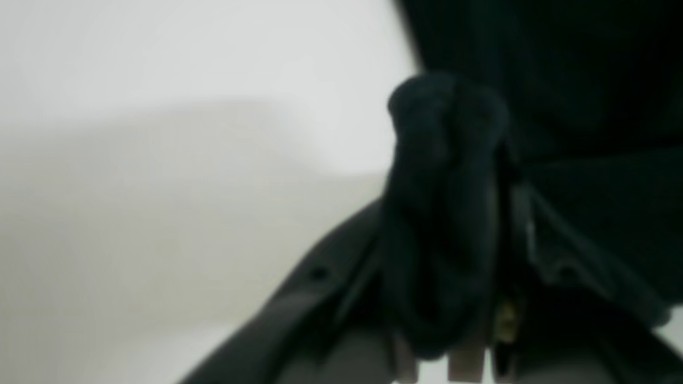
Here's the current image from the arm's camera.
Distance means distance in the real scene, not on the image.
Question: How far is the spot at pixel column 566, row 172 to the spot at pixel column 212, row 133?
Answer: 9.7 cm

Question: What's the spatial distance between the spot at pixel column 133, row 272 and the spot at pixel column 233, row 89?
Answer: 5.6 cm

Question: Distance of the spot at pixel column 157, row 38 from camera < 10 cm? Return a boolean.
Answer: false

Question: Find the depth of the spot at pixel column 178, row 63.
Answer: 15.1 cm

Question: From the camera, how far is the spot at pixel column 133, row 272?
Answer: 15.7 cm

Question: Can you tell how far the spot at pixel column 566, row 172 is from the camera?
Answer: 14.1 cm

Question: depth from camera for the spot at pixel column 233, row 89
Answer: 15.0 cm

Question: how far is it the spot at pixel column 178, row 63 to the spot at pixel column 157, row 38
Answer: 0.8 cm

